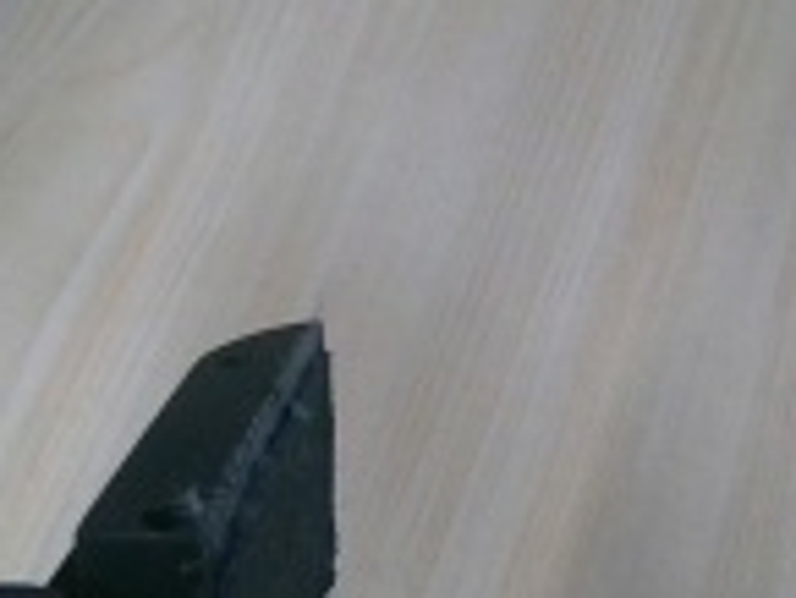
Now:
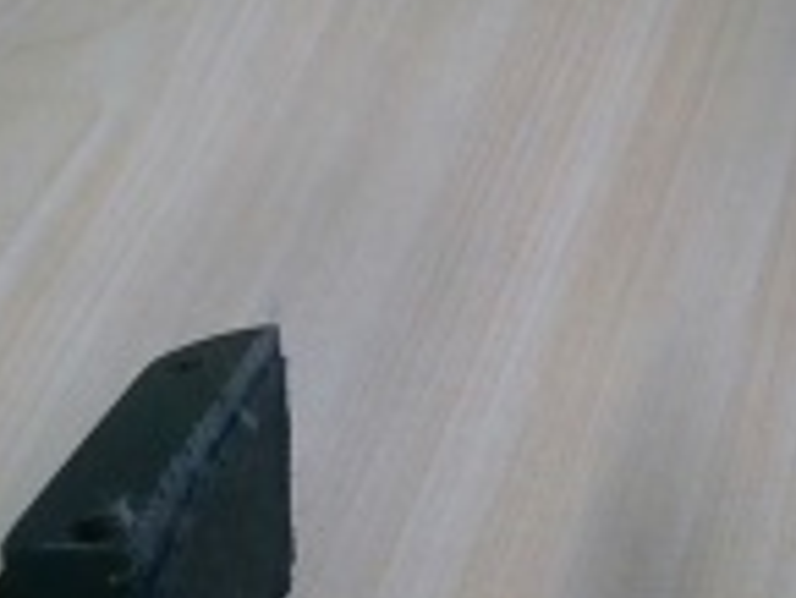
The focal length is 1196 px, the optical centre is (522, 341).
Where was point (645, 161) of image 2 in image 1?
[669, 159]
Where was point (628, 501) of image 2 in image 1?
[663, 489]
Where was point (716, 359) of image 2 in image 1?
[743, 348]
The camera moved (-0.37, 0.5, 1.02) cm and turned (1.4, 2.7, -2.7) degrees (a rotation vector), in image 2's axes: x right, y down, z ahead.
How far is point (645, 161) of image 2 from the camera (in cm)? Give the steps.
Match in image 1: (669, 159)
Lens distortion: small
With the camera's turn undone = (669, 159) rotated by (-1.4, -2.7, 2.7) degrees = (619, 195)
Disparity in y = 195 − 161 = 34 px
Pixels from centre = 195 − 341 = -146 px
Depth = (focal length × move down − pixels from centre × move ahead) / disparity = (1196 × 0.5 − (-146) × 1.02) / 34 = (598 − (-148.92)) / 34 = 746.92 / 34 = 22.0 cm
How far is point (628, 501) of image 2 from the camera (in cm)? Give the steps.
Match in image 1: (663, 489)
Lens distortion: small
With the camera's turn undone = (663, 489) rotated by (-1.4, -2.7, 2.7) degrees = (599, 523)
Disparity in x = 599 − 628 = -29 px
Pixels from centre = 599 − 522 = 77 px
Depth = (focal length × move right − pixels from centre × move ahead) / disparity = (1196 × (-0.37) − 77 × 1.02) / (-29) = (-442.52 − 78.54) / (-29) = -521.06 / (-29) = 18.0 cm
